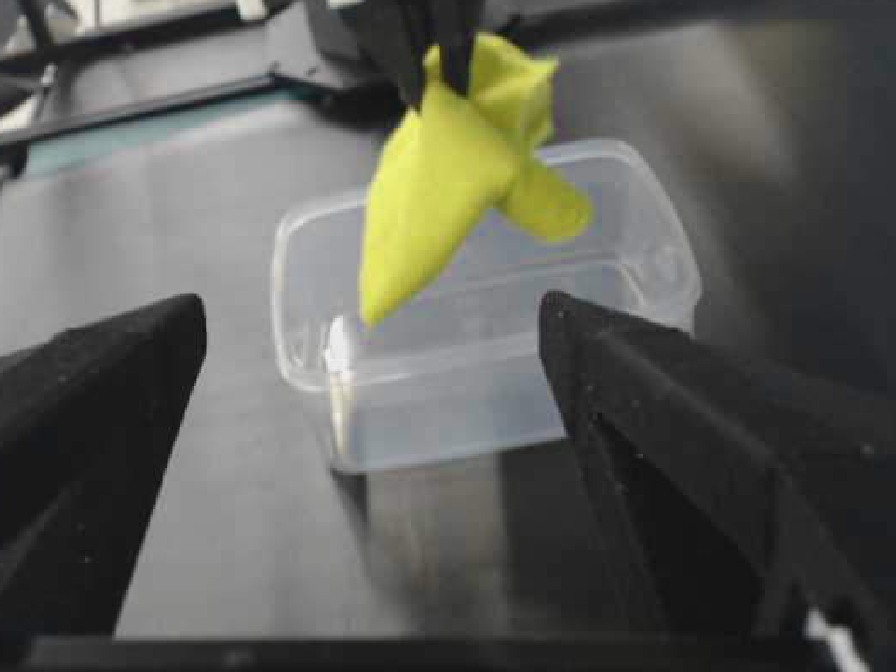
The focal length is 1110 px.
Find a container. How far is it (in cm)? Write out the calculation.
Pixel: (437, 383)
Edges: (278, 354), (694, 261)
Span in the image = √((694 - 278)² + (354 - 261)²) = 426 px
Actual span ≈ 19.0 cm
Distance from the camera = focal length × actual span / span in the image = 1110 × 19.0 / 426 = 49.5 cm
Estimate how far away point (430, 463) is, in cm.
53.3
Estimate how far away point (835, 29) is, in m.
0.728
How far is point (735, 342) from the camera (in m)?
0.550
